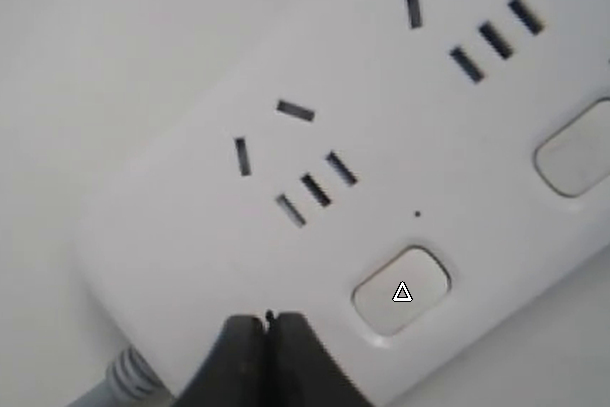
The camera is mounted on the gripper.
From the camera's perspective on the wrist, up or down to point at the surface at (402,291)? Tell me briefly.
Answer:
Head up to aim at the surface at (402,291).
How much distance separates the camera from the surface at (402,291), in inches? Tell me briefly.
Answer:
It's roughly 5.0 in from the lens.
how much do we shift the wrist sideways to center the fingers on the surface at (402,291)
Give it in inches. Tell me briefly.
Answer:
Close to 1.0 in right.
